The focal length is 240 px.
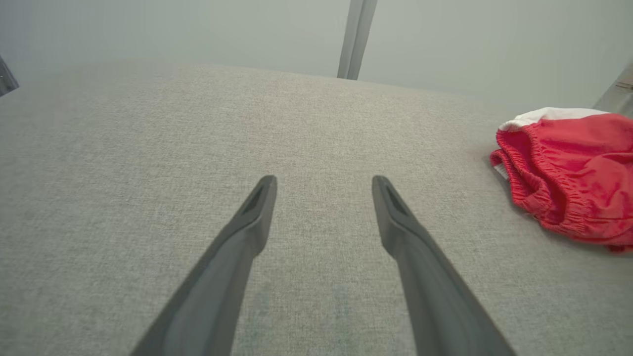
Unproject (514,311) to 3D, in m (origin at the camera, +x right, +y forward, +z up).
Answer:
(0.133, 0.156, -0.097)

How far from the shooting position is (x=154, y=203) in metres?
0.174

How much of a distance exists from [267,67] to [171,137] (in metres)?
0.547

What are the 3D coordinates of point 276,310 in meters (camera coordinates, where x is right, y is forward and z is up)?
(-0.024, 0.138, -0.083)

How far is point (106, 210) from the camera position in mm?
164

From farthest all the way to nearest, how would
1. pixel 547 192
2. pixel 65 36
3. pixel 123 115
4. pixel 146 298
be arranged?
pixel 65 36 → pixel 123 115 → pixel 547 192 → pixel 146 298

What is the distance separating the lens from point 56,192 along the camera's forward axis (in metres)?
0.168

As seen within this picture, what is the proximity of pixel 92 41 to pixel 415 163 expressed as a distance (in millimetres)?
887

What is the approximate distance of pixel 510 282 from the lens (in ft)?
0.552

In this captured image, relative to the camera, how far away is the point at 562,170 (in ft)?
0.694

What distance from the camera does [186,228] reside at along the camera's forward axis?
0.164 meters

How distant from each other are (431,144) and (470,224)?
10.7 cm

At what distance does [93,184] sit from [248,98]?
18.2 centimetres

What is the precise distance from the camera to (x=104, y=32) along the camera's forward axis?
0.618m

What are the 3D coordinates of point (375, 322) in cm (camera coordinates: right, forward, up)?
(3.5, 14.2, -9.2)

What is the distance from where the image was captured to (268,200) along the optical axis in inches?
3.47

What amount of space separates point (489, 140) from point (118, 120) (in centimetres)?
42.4

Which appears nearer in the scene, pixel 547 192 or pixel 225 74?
pixel 547 192

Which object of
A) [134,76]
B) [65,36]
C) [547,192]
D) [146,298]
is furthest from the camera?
[65,36]

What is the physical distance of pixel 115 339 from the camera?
11.8 cm

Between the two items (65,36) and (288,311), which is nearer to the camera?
(288,311)

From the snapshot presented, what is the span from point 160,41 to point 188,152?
24.79 inches

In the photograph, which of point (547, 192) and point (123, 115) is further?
point (123, 115)
